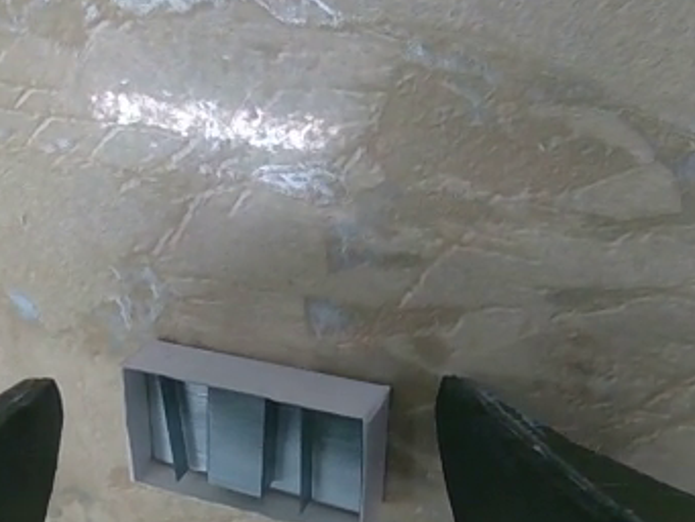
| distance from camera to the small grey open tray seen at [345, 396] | 15.3 cm |
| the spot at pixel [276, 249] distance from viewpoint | 15.5 cm |
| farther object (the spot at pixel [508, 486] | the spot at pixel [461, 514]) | The spot at pixel [461, 514] |
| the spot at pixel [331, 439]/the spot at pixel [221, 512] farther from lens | The spot at pixel [221, 512] |
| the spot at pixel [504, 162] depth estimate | 13.6 cm |
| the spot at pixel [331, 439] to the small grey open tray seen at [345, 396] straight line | 1.0 cm |
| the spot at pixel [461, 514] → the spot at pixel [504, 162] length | 5.9 cm |
